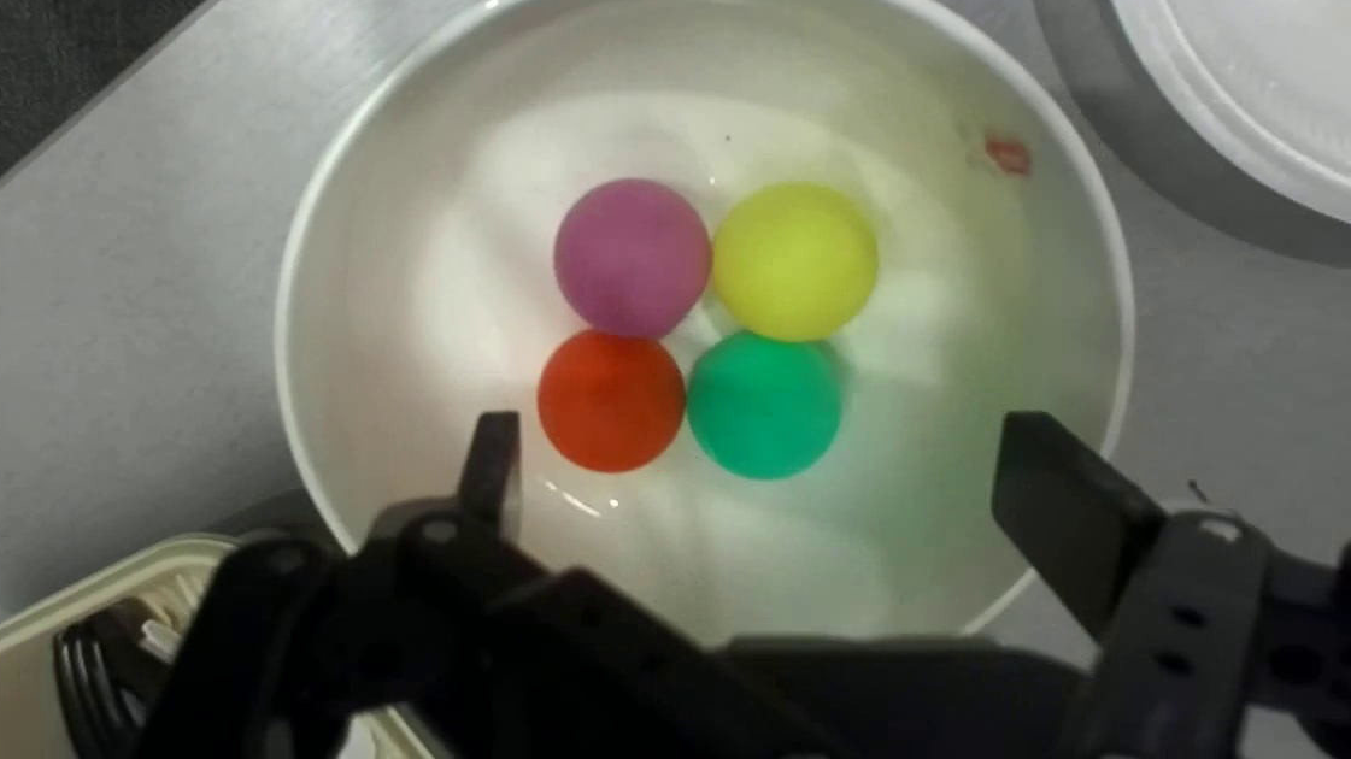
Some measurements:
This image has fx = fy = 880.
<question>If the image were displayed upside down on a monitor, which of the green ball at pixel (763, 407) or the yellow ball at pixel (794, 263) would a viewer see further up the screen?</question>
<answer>The green ball.</answer>
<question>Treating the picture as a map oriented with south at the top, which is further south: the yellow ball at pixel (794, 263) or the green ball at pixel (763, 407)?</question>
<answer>The yellow ball.</answer>
